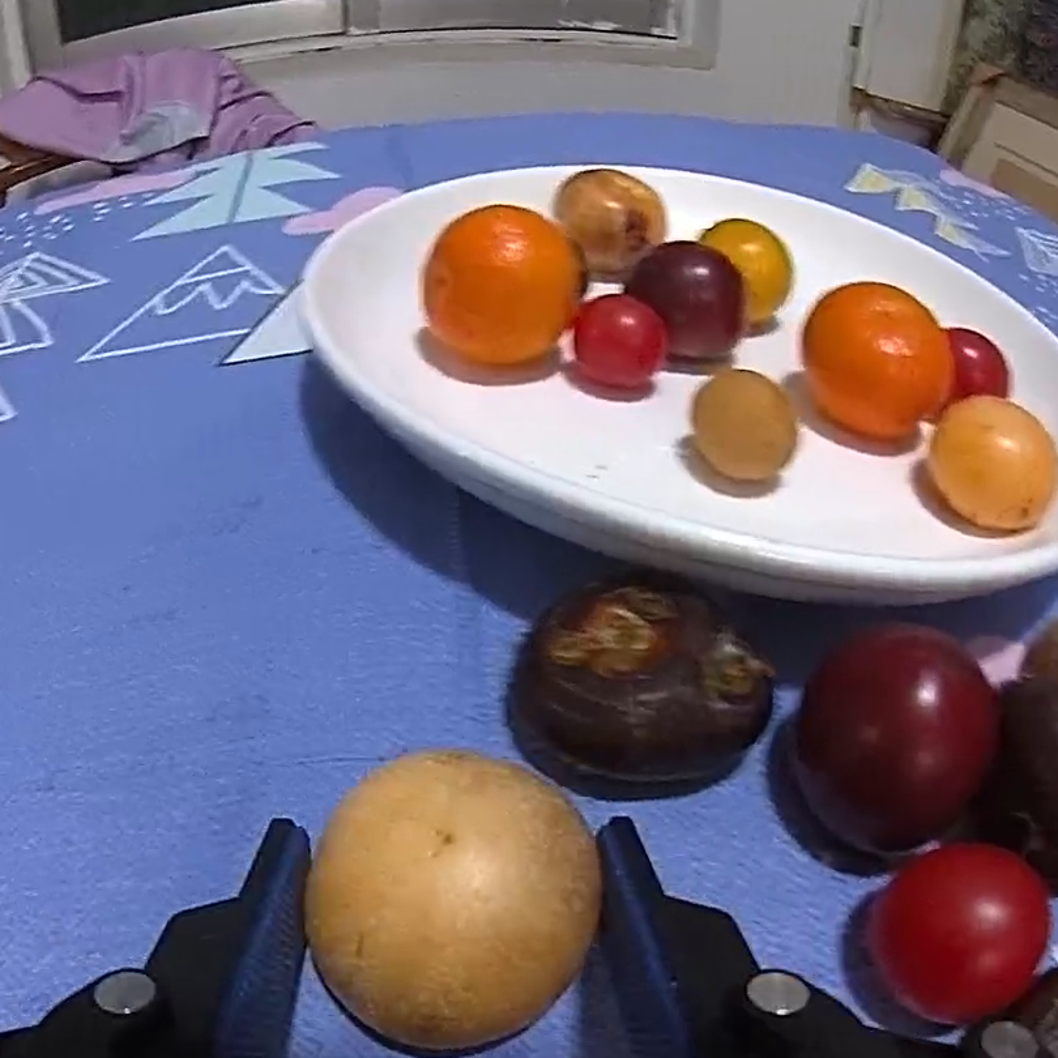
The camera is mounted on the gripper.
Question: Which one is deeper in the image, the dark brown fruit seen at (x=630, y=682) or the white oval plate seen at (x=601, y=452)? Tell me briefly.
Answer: The white oval plate is more distant.

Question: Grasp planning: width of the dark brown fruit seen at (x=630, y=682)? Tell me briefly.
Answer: 4.4 cm or so.

